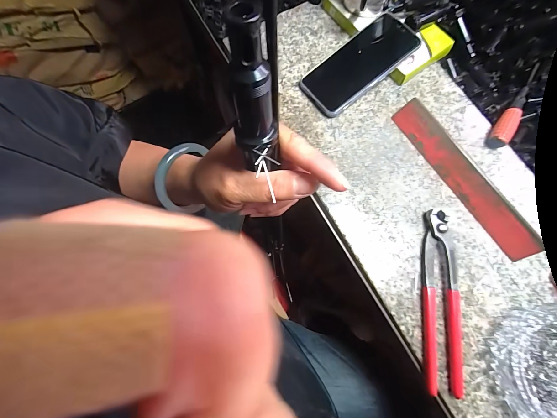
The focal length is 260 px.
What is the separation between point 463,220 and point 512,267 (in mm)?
74

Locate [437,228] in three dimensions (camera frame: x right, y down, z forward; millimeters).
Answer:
(188, 23, 305)

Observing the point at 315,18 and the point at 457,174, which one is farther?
the point at 315,18

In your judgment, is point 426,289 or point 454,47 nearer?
point 426,289

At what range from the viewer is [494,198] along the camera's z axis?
304 mm

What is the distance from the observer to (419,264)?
1.013 ft

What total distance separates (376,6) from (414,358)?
1.503 feet

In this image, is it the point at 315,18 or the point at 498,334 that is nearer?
the point at 498,334

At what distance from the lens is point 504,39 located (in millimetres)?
365

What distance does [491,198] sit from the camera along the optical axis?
0.306m

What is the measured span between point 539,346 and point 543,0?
0.435m

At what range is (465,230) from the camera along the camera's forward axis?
0.318 meters

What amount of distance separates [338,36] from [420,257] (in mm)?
341

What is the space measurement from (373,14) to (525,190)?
1.033 ft

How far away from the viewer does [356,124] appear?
14.03 inches

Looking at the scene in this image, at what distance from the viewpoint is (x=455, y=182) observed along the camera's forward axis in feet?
1.070

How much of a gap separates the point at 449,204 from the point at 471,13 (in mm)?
271

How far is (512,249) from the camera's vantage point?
0.305 metres

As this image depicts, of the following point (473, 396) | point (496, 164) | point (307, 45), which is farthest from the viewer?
point (307, 45)

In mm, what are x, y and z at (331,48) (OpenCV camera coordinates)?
(81, -242, 388)

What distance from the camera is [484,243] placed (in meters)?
0.313

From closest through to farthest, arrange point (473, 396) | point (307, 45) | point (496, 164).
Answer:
point (473, 396), point (496, 164), point (307, 45)

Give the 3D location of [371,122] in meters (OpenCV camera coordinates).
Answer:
(0.130, -0.119, 0.357)
